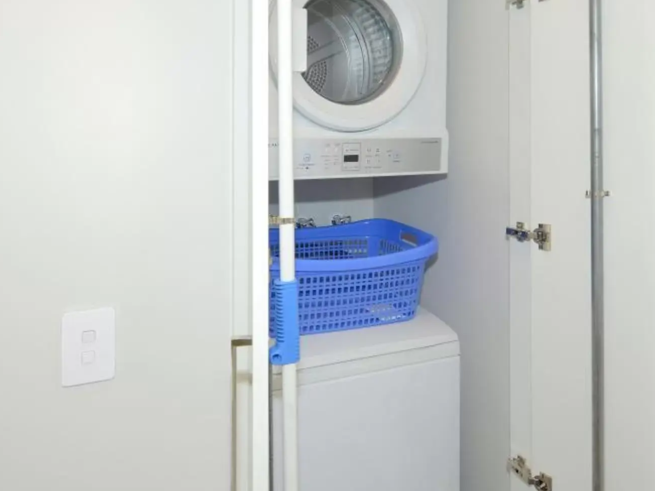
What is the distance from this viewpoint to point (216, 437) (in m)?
1.18

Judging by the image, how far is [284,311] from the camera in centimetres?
103

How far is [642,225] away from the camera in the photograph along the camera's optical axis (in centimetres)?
119

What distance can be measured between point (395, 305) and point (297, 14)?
88cm

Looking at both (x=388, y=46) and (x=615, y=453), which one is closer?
(x=615, y=453)

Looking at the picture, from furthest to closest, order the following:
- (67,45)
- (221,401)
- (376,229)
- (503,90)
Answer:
(376,229)
(503,90)
(221,401)
(67,45)

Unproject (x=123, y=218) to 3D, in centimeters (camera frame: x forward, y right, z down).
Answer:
(106, -38, -6)

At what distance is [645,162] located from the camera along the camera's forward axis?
116cm

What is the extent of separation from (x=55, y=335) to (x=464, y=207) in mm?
1258

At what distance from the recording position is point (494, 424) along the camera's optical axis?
5.84ft

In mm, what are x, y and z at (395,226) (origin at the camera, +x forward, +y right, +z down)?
(1965, 242, -88)

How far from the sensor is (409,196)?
2.19 m

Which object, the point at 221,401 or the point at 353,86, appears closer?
the point at 221,401

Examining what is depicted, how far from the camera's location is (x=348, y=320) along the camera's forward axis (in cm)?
162

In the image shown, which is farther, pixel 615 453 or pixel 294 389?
pixel 615 453

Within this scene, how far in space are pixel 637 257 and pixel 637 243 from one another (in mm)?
31

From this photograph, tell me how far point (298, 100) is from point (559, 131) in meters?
0.68

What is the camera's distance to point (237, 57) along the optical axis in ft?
3.55

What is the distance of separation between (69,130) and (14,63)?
0.14m

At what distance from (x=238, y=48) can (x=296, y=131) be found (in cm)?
43

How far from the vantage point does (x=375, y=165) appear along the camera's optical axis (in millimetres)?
1603

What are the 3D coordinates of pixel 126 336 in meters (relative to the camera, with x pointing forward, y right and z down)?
(1.09, -0.37, 0.16)

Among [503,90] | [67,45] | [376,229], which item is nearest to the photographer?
[67,45]
